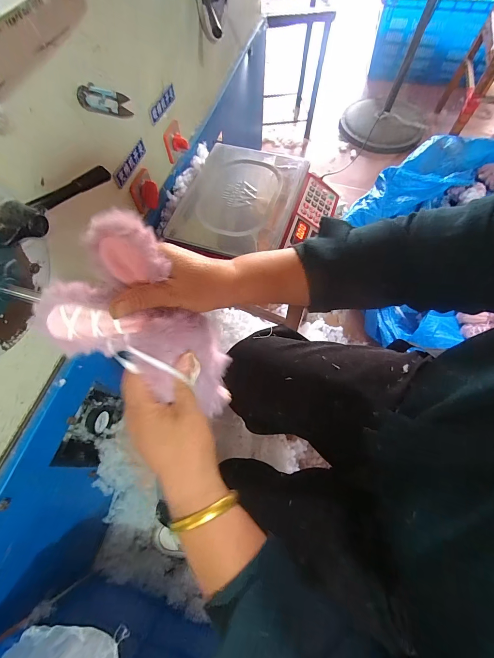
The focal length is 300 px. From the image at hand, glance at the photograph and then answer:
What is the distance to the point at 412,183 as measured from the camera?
1.21 meters

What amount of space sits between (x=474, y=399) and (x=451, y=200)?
4.785ft

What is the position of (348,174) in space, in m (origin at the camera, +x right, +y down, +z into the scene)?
(0.476, -0.725, 1.392)

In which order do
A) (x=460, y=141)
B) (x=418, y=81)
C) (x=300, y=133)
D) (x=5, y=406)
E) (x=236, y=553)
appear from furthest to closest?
1. (x=418, y=81)
2. (x=300, y=133)
3. (x=460, y=141)
4. (x=5, y=406)
5. (x=236, y=553)

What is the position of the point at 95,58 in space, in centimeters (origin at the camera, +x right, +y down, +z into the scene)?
(-19.6, -35.2, 38.5)

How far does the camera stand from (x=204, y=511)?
0.24 meters

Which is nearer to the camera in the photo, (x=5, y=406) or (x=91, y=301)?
(x=91, y=301)

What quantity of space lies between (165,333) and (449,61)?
2.33m

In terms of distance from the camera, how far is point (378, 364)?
1.462ft

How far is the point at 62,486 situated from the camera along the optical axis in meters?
0.65

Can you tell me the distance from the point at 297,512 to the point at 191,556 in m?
0.19

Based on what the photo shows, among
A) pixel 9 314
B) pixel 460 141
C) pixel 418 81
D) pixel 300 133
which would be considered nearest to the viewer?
pixel 9 314

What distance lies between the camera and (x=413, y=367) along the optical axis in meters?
0.43

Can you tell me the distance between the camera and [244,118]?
1.38m

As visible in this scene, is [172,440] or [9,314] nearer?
[172,440]

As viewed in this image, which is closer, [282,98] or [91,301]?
[91,301]

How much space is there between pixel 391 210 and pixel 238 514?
1253 millimetres

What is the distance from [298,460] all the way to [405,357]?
525 mm

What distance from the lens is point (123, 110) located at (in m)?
0.45

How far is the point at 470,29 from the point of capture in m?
1.53

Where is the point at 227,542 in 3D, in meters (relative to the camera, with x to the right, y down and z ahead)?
(-0.016, 0.179, 0.248)

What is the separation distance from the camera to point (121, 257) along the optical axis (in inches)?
9.39

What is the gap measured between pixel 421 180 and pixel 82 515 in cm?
158.0
